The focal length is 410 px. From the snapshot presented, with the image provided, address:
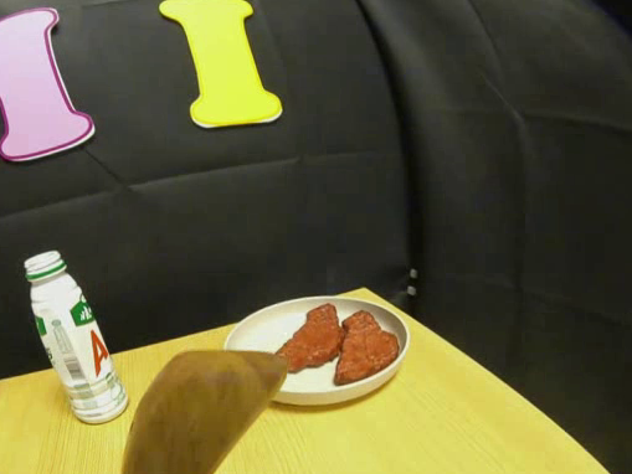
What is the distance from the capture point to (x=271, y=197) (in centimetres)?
66.3

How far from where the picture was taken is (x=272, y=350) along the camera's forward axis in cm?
42.4

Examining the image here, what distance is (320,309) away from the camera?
484 mm

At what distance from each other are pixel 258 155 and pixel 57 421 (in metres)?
0.53

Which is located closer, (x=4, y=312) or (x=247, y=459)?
(x=247, y=459)

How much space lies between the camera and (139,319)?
0.57 meters

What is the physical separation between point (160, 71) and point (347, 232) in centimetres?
44.7

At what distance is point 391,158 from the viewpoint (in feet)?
2.58

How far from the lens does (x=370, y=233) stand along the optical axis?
775 mm

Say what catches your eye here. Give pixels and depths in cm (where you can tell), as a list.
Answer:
- plate [293,390]
- wooden spoon [185,438]: 7.4 cm

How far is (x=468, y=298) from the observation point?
0.77 meters

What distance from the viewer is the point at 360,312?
0.47m

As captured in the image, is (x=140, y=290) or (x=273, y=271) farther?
(x=273, y=271)

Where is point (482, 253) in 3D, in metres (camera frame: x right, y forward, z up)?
(0.337, 0.741, -0.018)

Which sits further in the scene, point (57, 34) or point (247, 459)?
point (57, 34)

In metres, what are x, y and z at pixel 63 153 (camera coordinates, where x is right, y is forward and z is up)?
(-0.351, 0.493, 0.159)

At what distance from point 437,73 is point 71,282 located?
0.77m

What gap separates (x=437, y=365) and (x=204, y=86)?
0.55m
